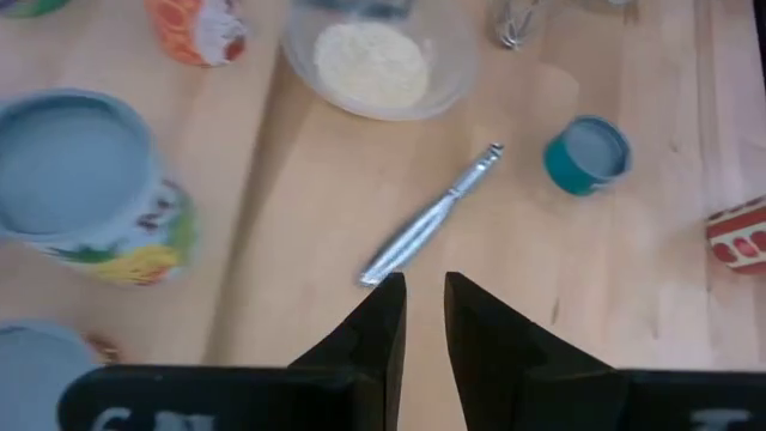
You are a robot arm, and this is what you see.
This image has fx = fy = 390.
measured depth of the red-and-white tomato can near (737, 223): 0.34 m
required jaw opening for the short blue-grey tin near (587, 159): 0.07 m
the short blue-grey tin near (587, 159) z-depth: 0.33 m
